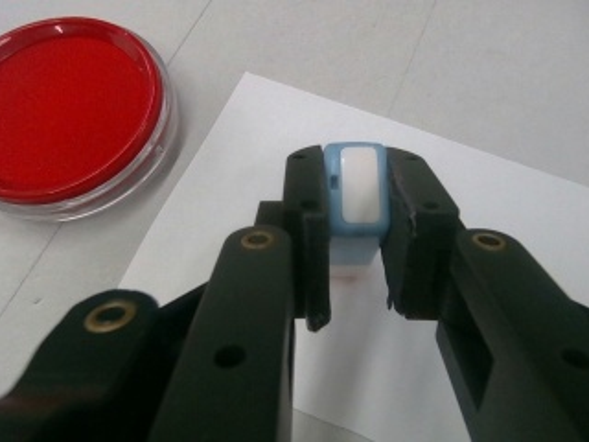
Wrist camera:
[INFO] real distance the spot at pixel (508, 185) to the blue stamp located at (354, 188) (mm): 71
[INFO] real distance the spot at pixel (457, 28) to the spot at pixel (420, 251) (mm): 125
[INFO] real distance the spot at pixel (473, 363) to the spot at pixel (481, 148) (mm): 96
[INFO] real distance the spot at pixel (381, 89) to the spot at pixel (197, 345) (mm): 130
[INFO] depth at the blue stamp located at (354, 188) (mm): 103
